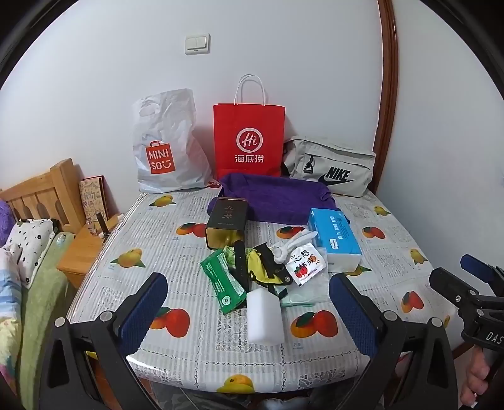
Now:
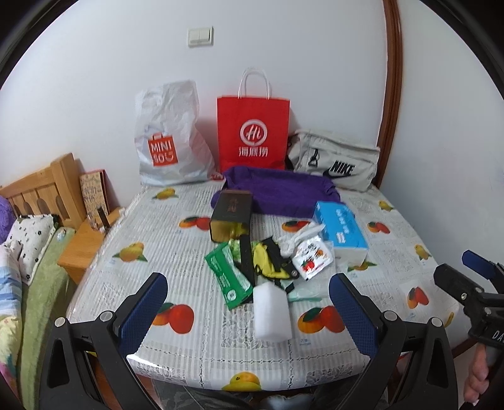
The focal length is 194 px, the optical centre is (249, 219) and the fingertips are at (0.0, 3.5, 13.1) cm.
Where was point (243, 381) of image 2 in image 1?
[237, 383]
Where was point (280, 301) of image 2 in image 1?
[273, 306]
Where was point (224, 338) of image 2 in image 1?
[219, 341]
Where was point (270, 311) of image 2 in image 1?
[264, 315]
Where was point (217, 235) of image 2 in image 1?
[213, 242]
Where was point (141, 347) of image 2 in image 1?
[139, 350]
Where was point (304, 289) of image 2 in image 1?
[297, 295]
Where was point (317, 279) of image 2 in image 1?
[310, 284]
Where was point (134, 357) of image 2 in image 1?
[132, 359]
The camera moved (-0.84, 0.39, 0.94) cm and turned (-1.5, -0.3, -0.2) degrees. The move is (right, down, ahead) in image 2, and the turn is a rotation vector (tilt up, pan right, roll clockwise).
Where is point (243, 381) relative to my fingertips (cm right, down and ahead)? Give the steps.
Match in image 1: (237, 383)
Lens distortion: too large to triangulate
Estimated depth ≈ 19.1 cm
Right of the camera ≈ -0.7 cm
Down from the camera ≈ 21.6 cm
Offset = (right, down, depth) − fingertips = (-0.7, 21.6, 19.1) − (0.0, 3.5, 13.1) = (-0.7, 18.1, 6.0) cm
Between the fingers? no
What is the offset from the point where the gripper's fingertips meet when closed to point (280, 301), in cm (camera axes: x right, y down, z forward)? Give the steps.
Match in image 1: (273, 306)
Lens distortion: small
Without the rotation = (273, 306) rotated by (1.5, 0.3, 0.2) degrees = (273, 300)
Parallax in x = 273 − 280 = -7 px, too small to triangulate
Estimated depth ≈ 26.0 cm
Right of the camera ≈ 4.6 cm
Down from the camera ≈ 12.0 cm
Offset = (right, down, depth) − fingertips = (4.6, 12.0, 26.0) − (0.0, 3.5, 13.1) = (4.6, 8.5, 12.9) cm
Between the fingers? no
